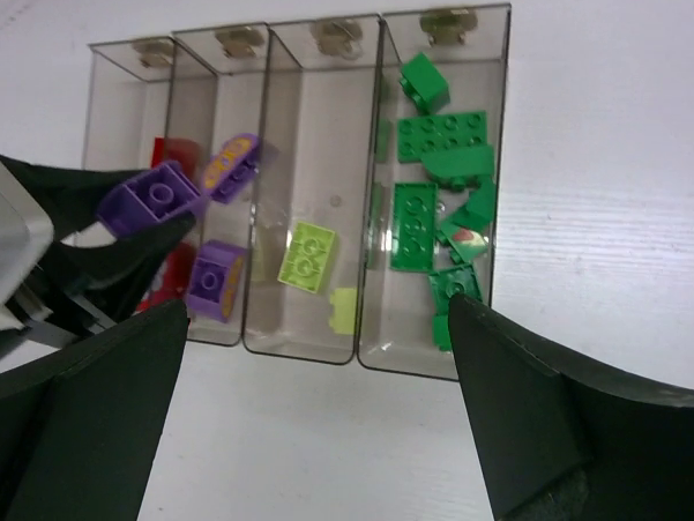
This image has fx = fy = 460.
- Is the green lego brick at x=416, y=198 within 5 cm of the gripper's line of approach? (yes/no)
- No
- The purple lego at x=159, y=194, left of the hand or right of it? Use a full sentence.
- For alignment with the purple lego at x=159, y=194, the direction of travel is left.
- I need the approach-axis distance from the fingertips to the green lego brick at x=416, y=198. Use a full sentence.
- Moving straight along its axis, the tool tip reaches the level of the green lego brick at x=416, y=198 after 15.6 cm.
- Am I, at my fingertips, closer than 40 cm to the purple block at x=231, y=169? (yes/no)
- Yes
- In the approach direction, what's the distance between the fingertips and the purple lego at x=159, y=194? Use a full sentence.
- The axial distance from the jaws to the purple lego at x=159, y=194 is 12.1 cm.
